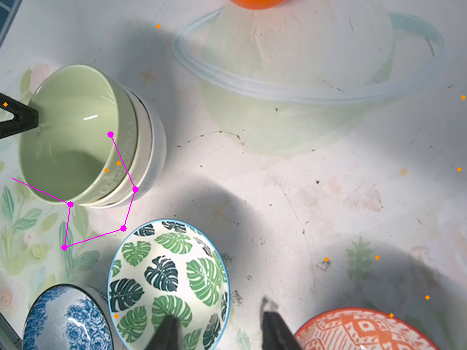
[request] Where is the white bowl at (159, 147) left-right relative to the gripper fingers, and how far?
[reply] Looks like 5 cm to the left.
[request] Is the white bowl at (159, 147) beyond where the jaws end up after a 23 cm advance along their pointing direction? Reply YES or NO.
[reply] NO
